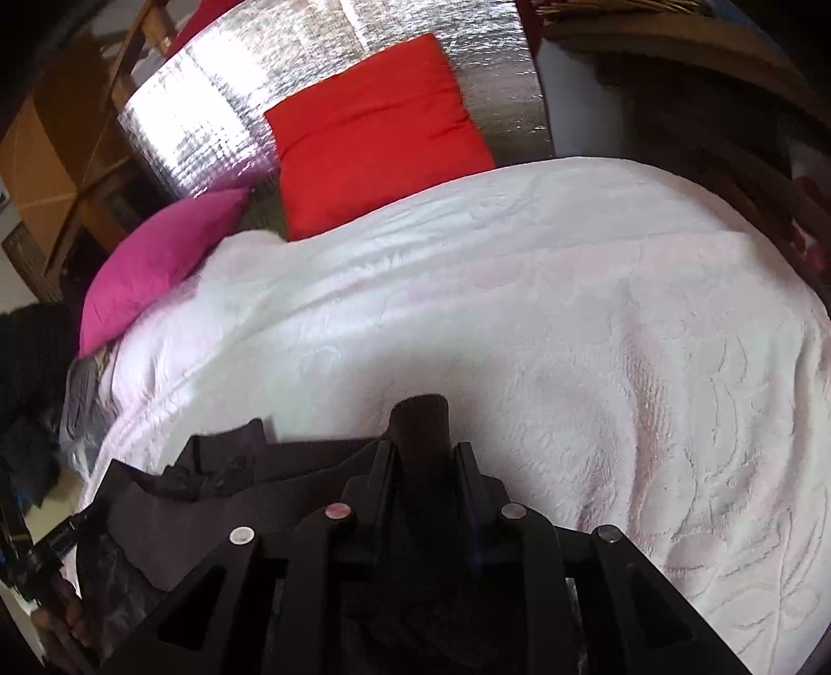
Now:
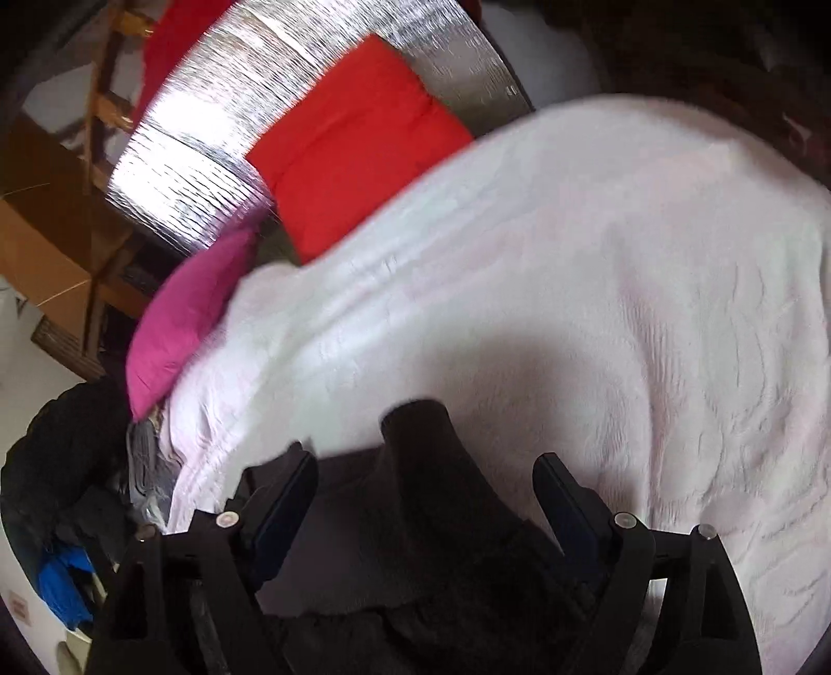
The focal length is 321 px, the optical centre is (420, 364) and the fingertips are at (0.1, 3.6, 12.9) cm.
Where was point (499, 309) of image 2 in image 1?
[506, 330]
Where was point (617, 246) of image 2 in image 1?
[625, 300]
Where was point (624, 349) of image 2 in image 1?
[619, 394]
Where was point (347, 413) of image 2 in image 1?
[320, 399]
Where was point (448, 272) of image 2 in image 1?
[457, 283]
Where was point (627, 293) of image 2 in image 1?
[629, 345]
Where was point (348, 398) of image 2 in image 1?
[322, 384]
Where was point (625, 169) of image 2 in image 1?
[641, 232]
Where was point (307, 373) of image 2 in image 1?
[280, 348]
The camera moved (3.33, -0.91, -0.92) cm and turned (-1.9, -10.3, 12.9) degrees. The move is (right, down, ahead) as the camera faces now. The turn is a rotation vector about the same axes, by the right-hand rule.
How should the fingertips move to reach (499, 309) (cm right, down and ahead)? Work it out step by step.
Same point in image 1: (506, 330)
Lens distortion: small
With the camera's turn undone = (506, 330) rotated by (1.9, 10.3, -12.9) degrees = (560, 290)
Parallax in x = 560 - 499 = 61 px
Pixels from centre = 560 - 420 = 140 px
Depth = (focal length × move right - pixels from centre × move ahead) / parallax = (321 × 3.33 - 140 × (-0.92)) / 61 = (1068.93 - (-128.8)) / 61 = 1197.73 / 61 = 19.6 cm
Right of the camera ≈ 5.1 cm
Down from the camera ≈ -3.5 cm
From the fingertips = (right, down, depth) - fingertips = (5.1, -3.5, 19.6) - (0.1, 3.6, 12.9) = (5.0, -7.1, 6.7) cm
Between the fingers? no
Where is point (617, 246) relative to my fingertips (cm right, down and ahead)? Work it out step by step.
Same point in image 1: (625, 300)
Lens distortion: large, but it has little effect on this depth
With the camera's turn undone = (625, 300) rotated by (1.9, 10.3, -12.9) degrees = (695, 220)
Parallax in x = 695 - 617 = 78 px
Pixels from centre = 695 - 420 = 275 px
Depth = (focal length × move right - pixels from centre × move ahead) / parallax = (321 × 3.33 - 275 × (-0.92)) / 78 = (1068.93 - (-253)) / 78 = 1321.93 / 78 = 16.9 cm
Right of the camera ≈ 12.8 cm
Down from the camera ≈ -7.7 cm
From the fingertips = (right, down, depth) - fingertips = (12.8, -7.7, 16.9) - (0.1, 3.6, 12.9) = (12.7, -11.3, 4.0) cm
Between the fingers? no
